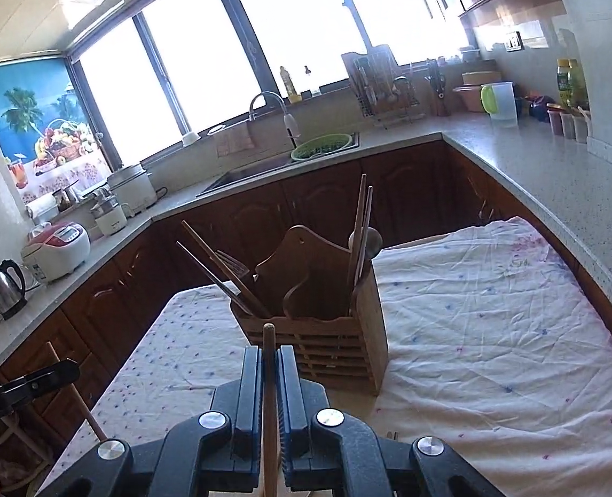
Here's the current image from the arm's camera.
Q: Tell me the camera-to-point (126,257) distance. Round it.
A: It's roughly 135 cm from the lens.
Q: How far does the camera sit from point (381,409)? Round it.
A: The depth is 32 cm.
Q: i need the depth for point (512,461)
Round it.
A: Roughly 21 cm.
